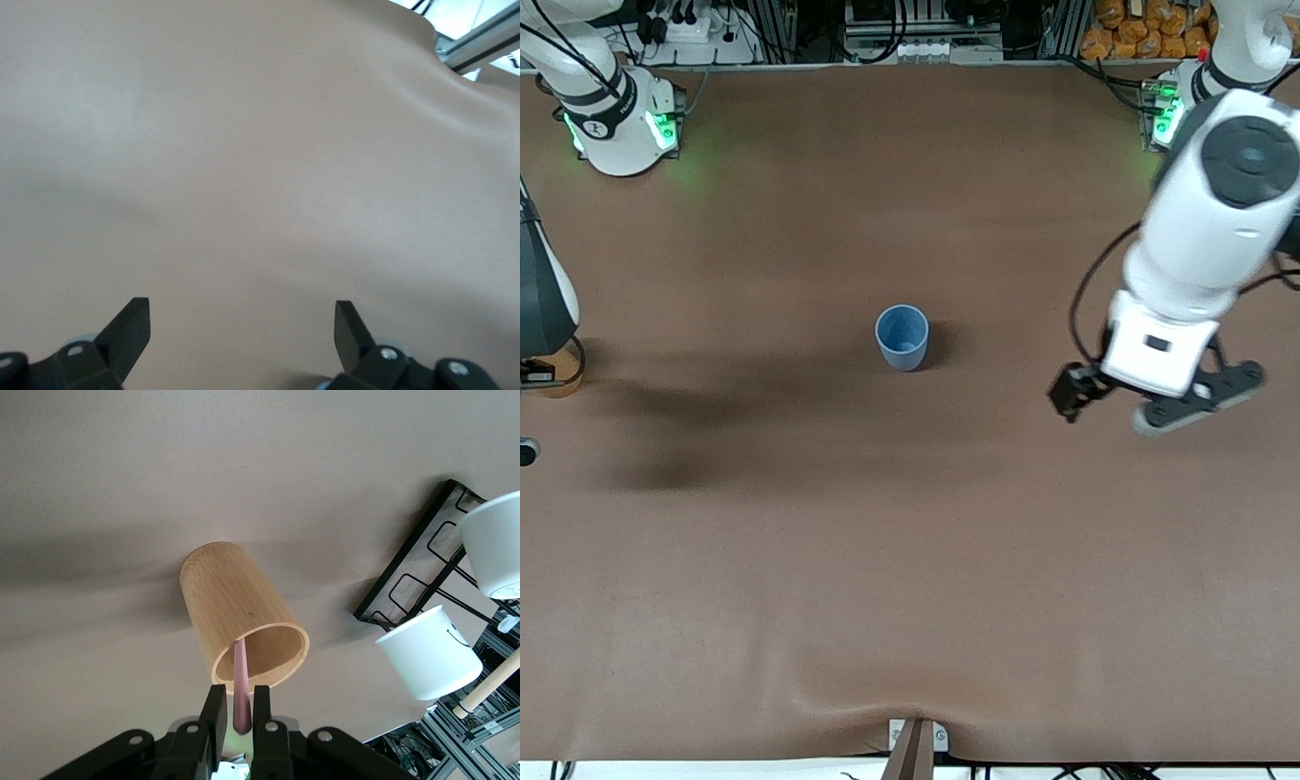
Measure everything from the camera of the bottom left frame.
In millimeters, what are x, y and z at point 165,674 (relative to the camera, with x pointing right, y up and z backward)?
(-121, -111, -392)

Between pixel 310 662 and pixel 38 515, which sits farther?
pixel 310 662

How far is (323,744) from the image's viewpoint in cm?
10.5

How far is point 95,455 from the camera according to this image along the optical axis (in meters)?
0.228

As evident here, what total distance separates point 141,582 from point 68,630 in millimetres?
85

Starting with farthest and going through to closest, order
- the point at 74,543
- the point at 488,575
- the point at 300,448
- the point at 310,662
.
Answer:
the point at 310,662, the point at 488,575, the point at 300,448, the point at 74,543

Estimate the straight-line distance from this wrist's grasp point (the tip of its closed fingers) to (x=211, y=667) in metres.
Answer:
0.067

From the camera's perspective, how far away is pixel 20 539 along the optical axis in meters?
0.241

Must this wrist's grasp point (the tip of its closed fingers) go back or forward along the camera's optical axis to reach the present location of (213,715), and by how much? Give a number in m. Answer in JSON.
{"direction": "back", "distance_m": 0.034}

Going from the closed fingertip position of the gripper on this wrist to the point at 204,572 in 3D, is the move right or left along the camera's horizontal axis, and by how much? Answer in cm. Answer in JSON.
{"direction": "left", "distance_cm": 4.0}

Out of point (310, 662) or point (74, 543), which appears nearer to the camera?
point (74, 543)

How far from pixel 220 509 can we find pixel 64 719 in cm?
31.1

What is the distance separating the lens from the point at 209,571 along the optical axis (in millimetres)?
277

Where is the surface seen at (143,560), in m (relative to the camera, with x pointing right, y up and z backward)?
(-0.110, 0.024, -0.291)

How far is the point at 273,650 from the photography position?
28.3cm

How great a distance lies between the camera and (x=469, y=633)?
693 millimetres

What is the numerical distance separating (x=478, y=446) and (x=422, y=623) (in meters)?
0.224

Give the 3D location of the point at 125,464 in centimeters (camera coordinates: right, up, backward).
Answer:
(-10.5, 9.3, -23.9)

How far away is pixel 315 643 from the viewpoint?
0.479 meters

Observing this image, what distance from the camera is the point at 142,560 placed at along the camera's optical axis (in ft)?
0.954

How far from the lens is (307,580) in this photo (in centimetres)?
39.2

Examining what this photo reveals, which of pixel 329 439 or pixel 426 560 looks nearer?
pixel 329 439

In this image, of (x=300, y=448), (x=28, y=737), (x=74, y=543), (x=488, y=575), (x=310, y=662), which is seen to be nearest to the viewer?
(x=74, y=543)

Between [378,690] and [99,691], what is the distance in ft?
1.815

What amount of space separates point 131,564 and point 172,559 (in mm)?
37

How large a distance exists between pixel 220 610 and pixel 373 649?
40.7 centimetres

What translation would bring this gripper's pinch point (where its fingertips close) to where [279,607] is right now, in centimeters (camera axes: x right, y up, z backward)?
(2.4, 4.4, -7.6)
